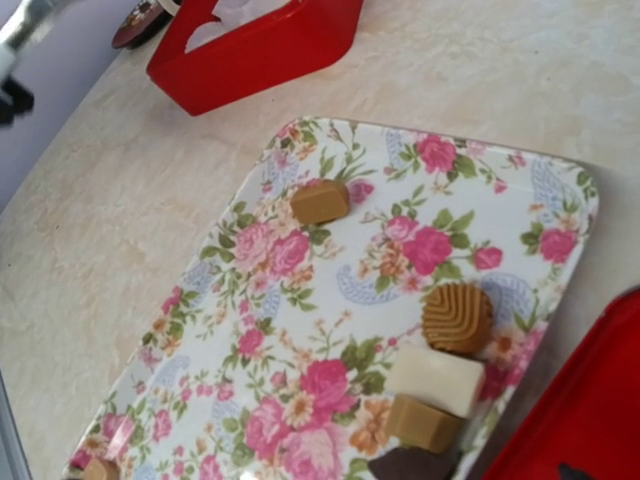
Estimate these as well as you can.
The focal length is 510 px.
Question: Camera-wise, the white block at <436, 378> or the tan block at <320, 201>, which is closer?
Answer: the white block

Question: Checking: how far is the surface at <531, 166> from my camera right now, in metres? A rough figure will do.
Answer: 0.21 m

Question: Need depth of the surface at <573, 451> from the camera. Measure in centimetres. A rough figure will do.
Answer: 16 cm

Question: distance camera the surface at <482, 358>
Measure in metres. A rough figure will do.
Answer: 0.20 m

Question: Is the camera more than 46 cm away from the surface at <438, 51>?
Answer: nope

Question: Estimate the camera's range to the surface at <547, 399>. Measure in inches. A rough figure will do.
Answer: 7 in

